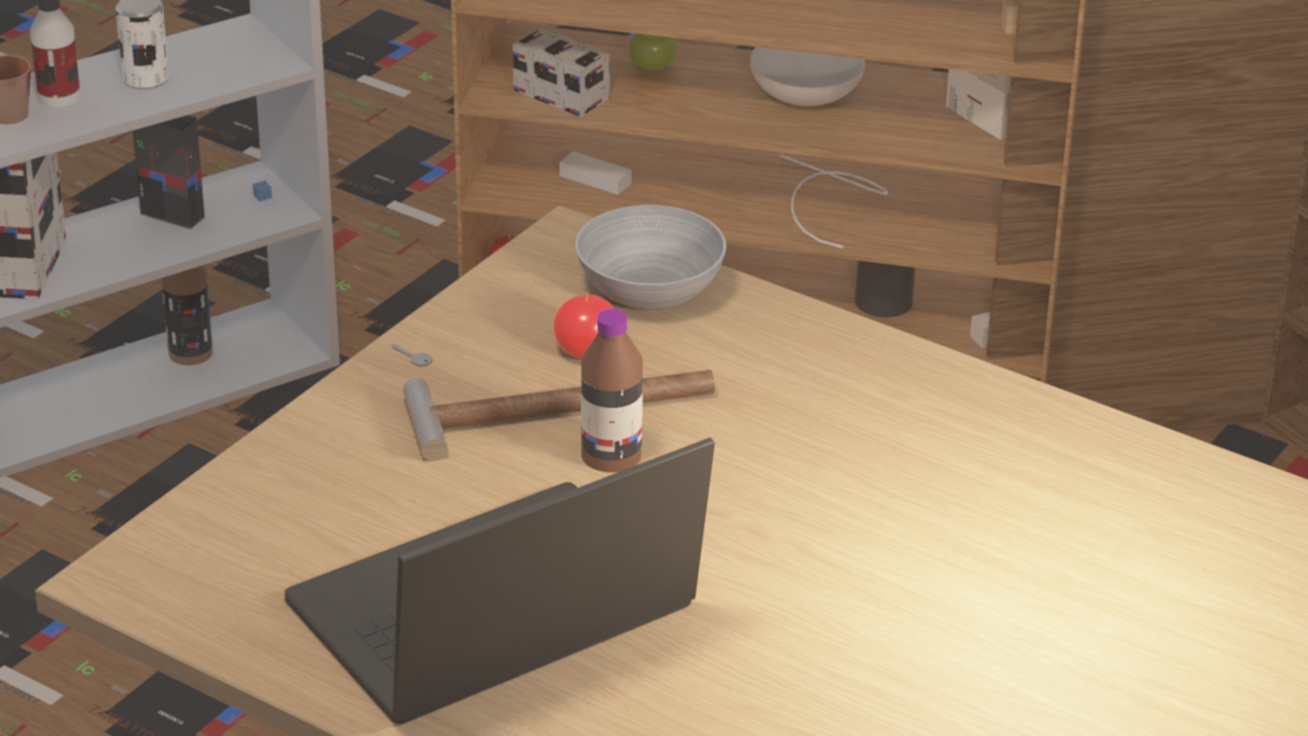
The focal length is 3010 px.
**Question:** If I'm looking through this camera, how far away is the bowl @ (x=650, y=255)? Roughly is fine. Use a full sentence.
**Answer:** The bowl @ (x=650, y=255) appears at a camera distance of 3.3 m.

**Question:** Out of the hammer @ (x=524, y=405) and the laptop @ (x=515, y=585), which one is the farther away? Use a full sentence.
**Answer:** For the hammer @ (x=524, y=405) versus the laptop @ (x=515, y=585), the deeper object is the hammer.

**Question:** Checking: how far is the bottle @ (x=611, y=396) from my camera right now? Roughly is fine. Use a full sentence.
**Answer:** As far as I can tell, the bottle @ (x=611, y=396) is 2.9 m from the camera.

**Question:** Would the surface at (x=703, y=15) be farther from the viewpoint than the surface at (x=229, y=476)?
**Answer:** yes

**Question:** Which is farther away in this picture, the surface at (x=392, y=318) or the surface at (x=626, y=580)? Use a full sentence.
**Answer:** Between the surface at (x=392, y=318) and the surface at (x=626, y=580), the object deeper in the scene is the surface at (x=392, y=318).

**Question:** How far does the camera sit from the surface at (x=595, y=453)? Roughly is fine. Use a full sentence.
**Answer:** The surface at (x=595, y=453) lies at roughly 3.0 m from the camera.

